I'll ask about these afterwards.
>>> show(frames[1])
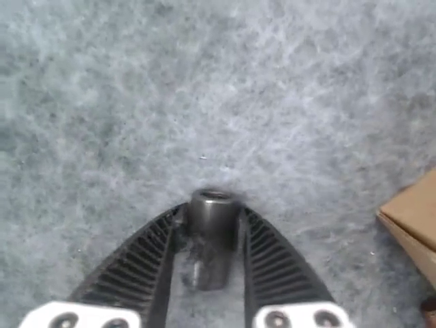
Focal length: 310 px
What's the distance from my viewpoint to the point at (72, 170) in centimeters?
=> 12.8 centimetres
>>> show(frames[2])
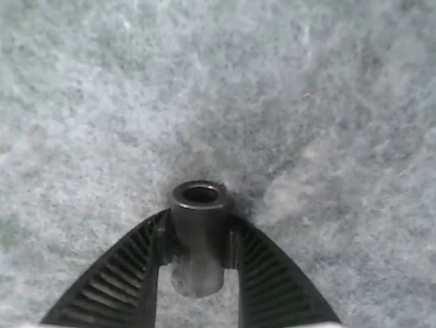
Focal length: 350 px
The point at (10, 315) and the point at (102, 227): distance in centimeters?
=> 6.1 centimetres
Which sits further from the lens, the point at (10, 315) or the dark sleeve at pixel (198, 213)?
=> the point at (10, 315)
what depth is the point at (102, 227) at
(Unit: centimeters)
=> 12.5 centimetres
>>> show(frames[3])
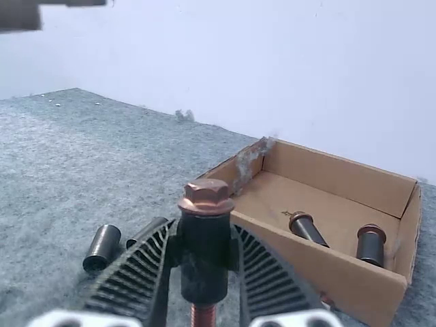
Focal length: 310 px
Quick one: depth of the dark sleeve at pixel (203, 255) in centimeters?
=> 10.9 centimetres
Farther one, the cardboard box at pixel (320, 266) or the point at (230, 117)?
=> the point at (230, 117)
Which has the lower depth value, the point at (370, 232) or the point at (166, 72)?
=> the point at (370, 232)
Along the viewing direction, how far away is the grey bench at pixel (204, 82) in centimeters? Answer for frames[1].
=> 12.2 centimetres
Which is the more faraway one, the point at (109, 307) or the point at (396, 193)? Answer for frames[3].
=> the point at (396, 193)
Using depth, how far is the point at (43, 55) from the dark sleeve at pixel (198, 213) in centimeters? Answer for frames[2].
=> 6.4 centimetres
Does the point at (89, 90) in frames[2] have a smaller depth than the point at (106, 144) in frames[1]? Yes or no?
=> yes
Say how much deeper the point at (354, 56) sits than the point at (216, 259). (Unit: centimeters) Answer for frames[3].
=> 27.3 centimetres
